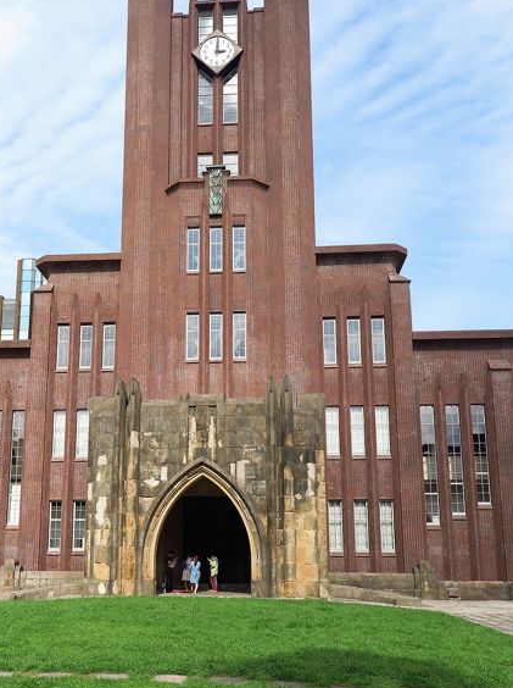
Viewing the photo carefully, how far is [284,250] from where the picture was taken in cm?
3400

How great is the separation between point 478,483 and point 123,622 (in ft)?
67.5

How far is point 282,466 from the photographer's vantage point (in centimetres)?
2517

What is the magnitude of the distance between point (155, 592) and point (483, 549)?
548 inches

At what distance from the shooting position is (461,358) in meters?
34.5

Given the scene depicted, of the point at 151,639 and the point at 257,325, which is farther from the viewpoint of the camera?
the point at 257,325

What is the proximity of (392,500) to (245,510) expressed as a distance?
9.34m

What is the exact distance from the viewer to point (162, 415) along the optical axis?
26.5 metres

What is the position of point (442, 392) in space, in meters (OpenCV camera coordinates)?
(7.74, 2.00, 34.15)

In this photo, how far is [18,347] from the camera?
116ft

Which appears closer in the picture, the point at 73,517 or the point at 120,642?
the point at 120,642

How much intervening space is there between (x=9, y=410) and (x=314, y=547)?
648 inches

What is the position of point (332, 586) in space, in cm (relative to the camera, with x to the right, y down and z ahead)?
(240, 768, 2604)

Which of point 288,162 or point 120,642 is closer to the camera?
point 120,642

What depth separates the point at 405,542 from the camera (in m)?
31.9

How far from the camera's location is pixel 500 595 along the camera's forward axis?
31.6m

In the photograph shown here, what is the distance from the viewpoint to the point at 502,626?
65.2 feet

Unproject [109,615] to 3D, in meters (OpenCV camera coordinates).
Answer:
(-3.11, 5.71, 17.16)

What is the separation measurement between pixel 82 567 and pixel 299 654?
70.1 ft

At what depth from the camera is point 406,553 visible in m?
31.8

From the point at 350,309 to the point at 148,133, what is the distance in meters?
11.7
